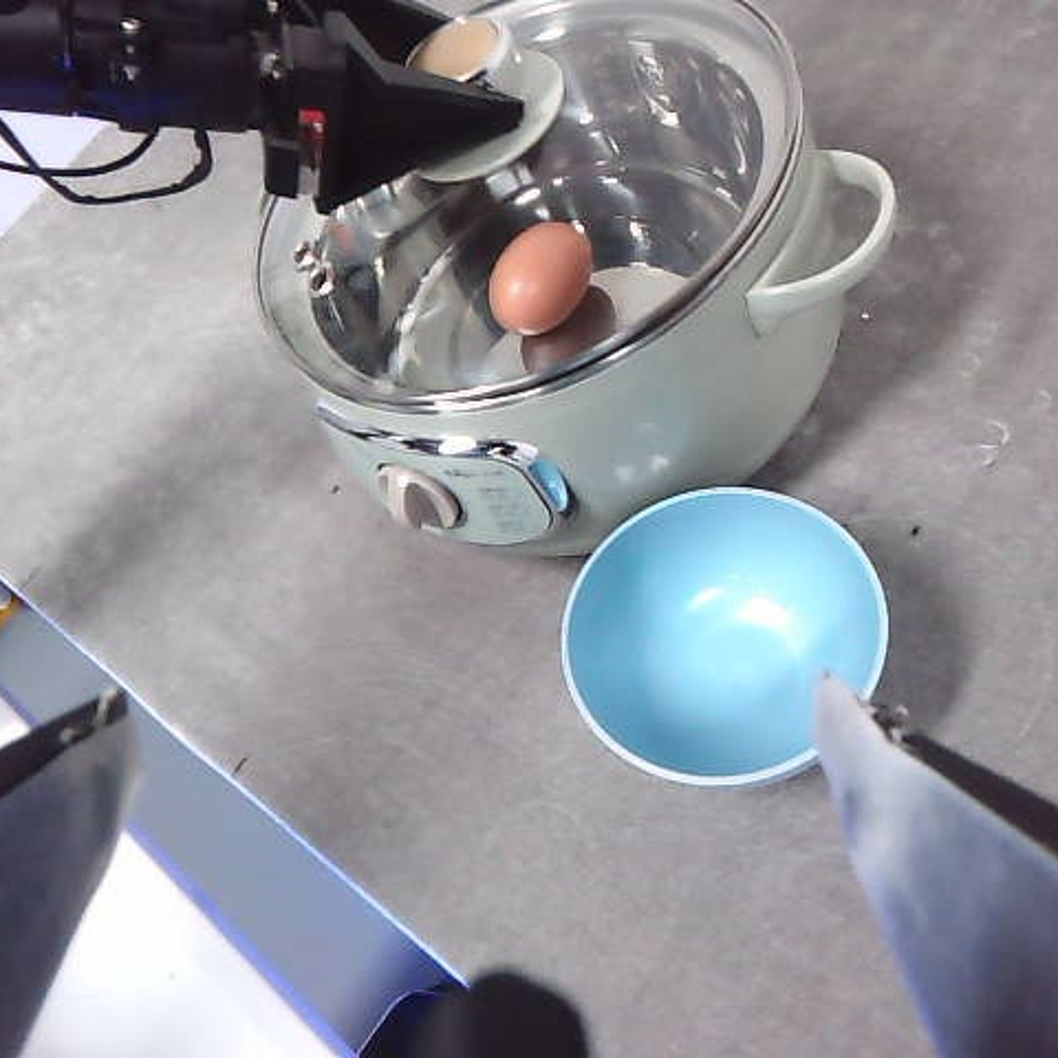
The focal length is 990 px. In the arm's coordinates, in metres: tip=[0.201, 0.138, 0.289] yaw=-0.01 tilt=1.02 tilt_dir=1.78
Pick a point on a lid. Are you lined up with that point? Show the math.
Lid: pixel (646, 153)
Spot straight below the gripper: (742, 1036)
Offset right in the image ≈ 0.018 m (measured in the arm's xy plane; from this camera angle, the point appears left of the landing spot)
Offset up in the image ≈ 0.356 m
Image right, in the arm's axes = (cos(yaw), sin(yaw)) = (cos(-0.01), sin(-0.01)) = (1.000, -0.010)
Image up, in the arm's axes = (-sin(yaw), cos(yaw)) = (0.010, 1.000)
Move = offset right · image right + offset up · image up = 0.018 · (1.000, -0.010) + 0.356 · (0.010, 1.000) = (0.022, 0.356) m
New position = tip + move = (0.201, 0.138) + (0.022, 0.356) = (0.223, 0.494) m
Length of the move = √(0.022² + 0.356²) = 0.357 m
Lined up (within 0.02 m)? 0.357 ≥ 0.02, so no
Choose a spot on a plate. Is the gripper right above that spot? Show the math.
Plate: pixel (728, 638)
Spot straight below the gripper: (742, 1036)
Offset right in the image ≈ 0.018 m
Offset up in the image ≈ 0.145 m
Image right, in the arm's axes = (cos(yaw), sin(yaw)) = (cos(-0.01), sin(-0.01)) = (1.000, -0.010)
Image up, in the arm's axes = (-sin(yaw), cos(yaw)) = (0.010, 1.000)
Move = offset right · image right + offset up · image up = 0.018 · (1.000, -0.010) + 0.145 · (0.010, 1.000) = (0.019, 0.145) m
New position = tip + move = (0.201, 0.138) + (0.019, 0.145) = (0.220, 0.283) m
Length of the move = √(0.019² + 0.145²) = 0.146 m
Lined up (within 0.02 m)? 0.146 ≥ 0.02, so no
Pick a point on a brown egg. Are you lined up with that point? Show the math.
Brown egg: pixel (541, 278)
Spot straight below the gripper: (742, 1036)
Offset right in the image ≈ -0.037 m
Offset up in the image ≈ 0.299 m
Image right, in the arm's axes = (cos(yaw), sin(yaw)) = (cos(-0.01), sin(-0.01)) = (1.000, -0.010)
Image up, in the arm's axes = (-sin(yaw), cos(yaw)) = (0.010, 1.000)
Move = offset right · image right + offset up · image up = -0.037 · (1.000, -0.010) + 0.299 · (0.010, 1.000) = (-0.034, 0.299) m
New position = tip + move = (0.201, 0.138) + (-0.034, 0.299) = (0.167, 0.437) m
Length of the move = √((-0.034)² + 0.299²) = 0.301 m
Lined up (within 0.02 m)? 0.301 ≥ 0.02, so no
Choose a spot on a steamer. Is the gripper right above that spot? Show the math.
Steamer: pixel (646, 375)
Spot straight below the gripper: (742, 1036)
Offset right in the image ≈ 0.009 m (measured in the arm's xy plane; from this camera angle, the point appears left of the landing spot)
Offset up in the image ≈ 0.195 m
Image right, in the arm's axes = (cos(yaw), sin(yaw)) = (cos(-0.01), sin(-0.01)) = (1.000, -0.010)
Image up, in the arm's axes = (-sin(yaw), cos(yaw)) = (0.010, 1.000)
Move = offset right · image right + offset up · image up = 0.009 · (1.000, -0.010) + 0.195 · (0.010, 1.000) = (0.011, 0.195) m
New position = tip + move = (0.201, 0.138) + (0.011, 0.195) = (0.212, 0.333) m
Length of the move = √(0.011² + 0.195²) = 0.195 m
Lined up (within 0.02 m)? 0.195 ≥ 0.02, so no
